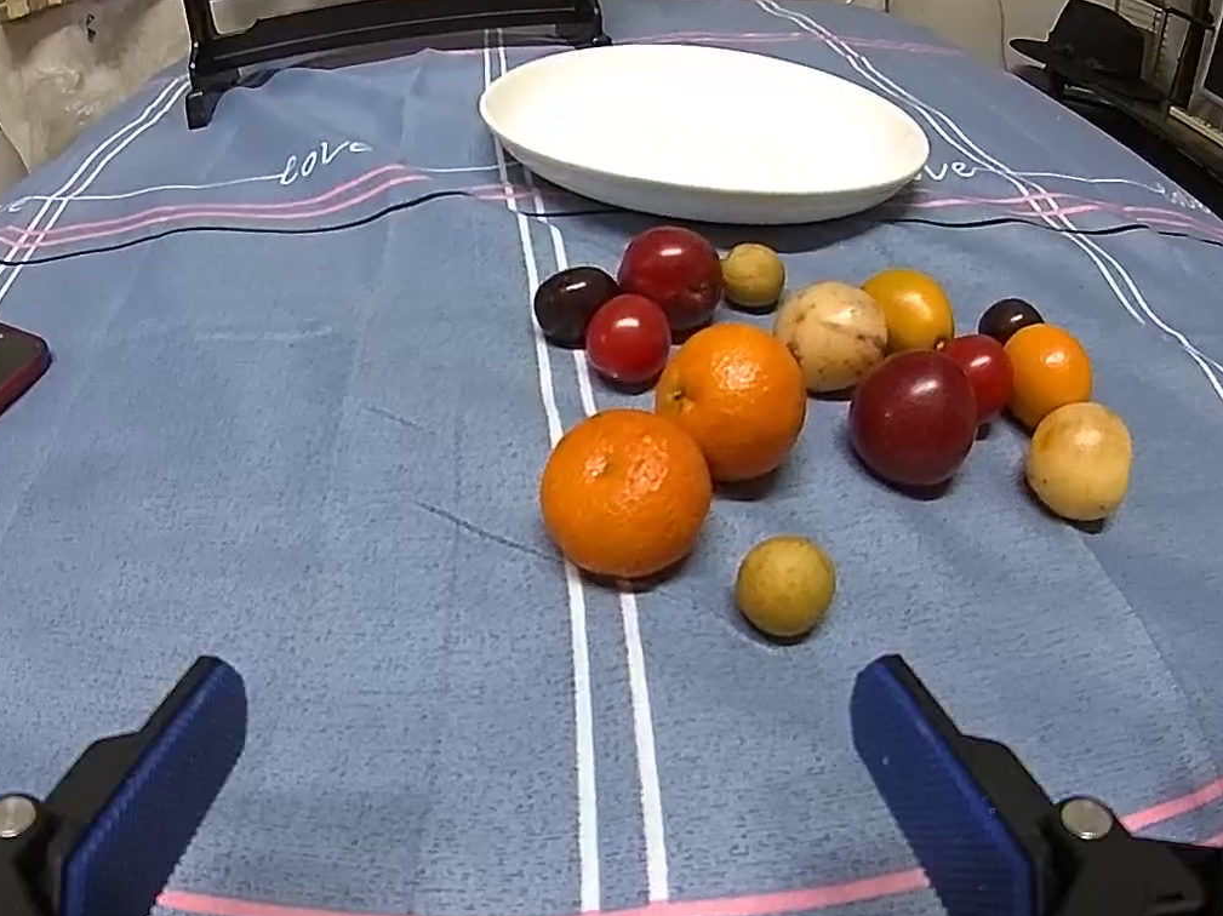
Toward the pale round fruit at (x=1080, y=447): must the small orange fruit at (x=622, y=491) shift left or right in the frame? Right
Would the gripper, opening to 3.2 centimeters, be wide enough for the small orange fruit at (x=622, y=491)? No
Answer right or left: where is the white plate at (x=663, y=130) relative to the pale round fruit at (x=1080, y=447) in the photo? Left
